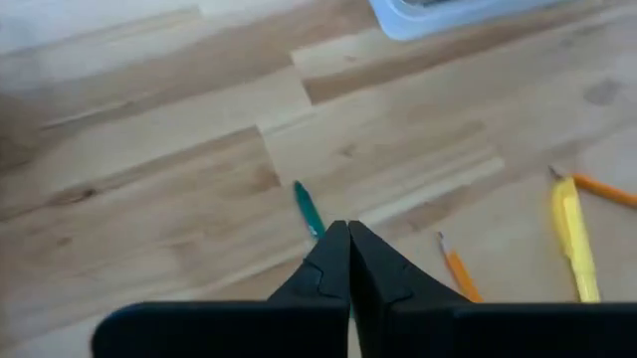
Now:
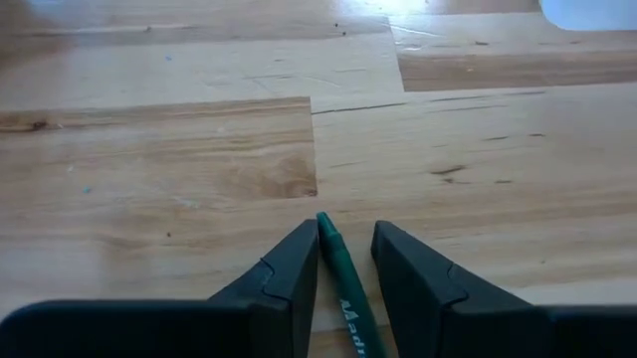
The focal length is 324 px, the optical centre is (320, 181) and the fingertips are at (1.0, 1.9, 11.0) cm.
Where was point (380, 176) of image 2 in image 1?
[310, 163]
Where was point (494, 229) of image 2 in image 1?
[377, 177]
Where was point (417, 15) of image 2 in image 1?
[307, 47]
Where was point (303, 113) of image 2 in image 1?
[255, 137]
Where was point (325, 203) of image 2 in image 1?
[287, 187]
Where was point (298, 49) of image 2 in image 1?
[238, 93]
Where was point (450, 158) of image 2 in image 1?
[346, 141]
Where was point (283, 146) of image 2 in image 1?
[250, 162]
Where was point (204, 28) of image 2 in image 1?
[168, 92]
